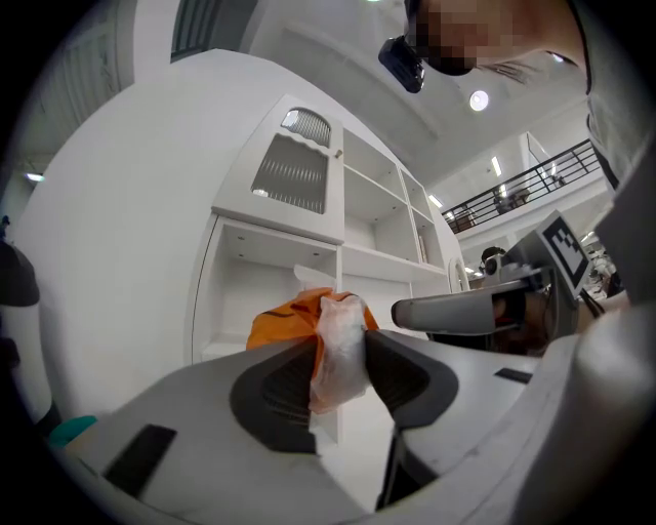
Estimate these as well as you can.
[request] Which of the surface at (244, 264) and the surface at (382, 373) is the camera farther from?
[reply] surface at (244, 264)
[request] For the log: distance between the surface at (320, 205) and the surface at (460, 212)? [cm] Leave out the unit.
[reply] 458.4
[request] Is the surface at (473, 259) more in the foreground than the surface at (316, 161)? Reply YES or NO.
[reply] NO
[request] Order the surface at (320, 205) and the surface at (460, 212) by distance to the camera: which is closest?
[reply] surface at (320, 205)
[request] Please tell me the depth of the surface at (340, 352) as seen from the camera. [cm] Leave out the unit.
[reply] 9.2
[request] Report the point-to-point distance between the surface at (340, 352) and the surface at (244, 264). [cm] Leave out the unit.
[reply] 46.9
